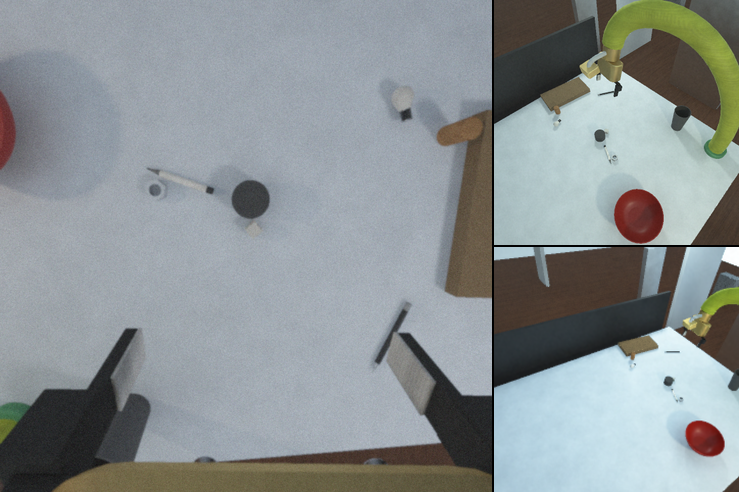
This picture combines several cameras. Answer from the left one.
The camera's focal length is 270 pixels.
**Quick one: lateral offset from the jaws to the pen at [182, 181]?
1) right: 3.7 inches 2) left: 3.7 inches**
2)

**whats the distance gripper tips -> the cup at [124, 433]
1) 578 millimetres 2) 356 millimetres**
2)

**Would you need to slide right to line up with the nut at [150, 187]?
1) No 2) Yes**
1)

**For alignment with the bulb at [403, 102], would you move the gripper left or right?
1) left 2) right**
2)

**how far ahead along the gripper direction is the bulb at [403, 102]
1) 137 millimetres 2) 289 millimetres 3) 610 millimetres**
2)

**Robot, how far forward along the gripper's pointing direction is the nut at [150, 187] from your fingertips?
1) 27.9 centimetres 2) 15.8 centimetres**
1)

